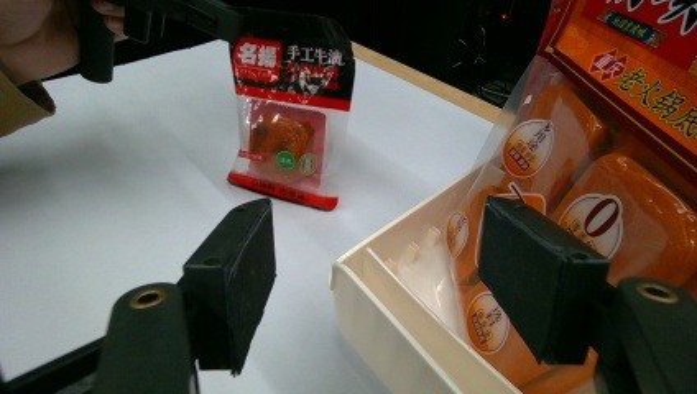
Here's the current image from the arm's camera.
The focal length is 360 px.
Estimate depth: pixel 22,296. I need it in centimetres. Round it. 25 cm
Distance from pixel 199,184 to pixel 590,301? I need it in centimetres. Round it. 33 cm
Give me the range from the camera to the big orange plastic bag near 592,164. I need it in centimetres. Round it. 16 cm
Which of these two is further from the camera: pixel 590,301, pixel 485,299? pixel 485,299
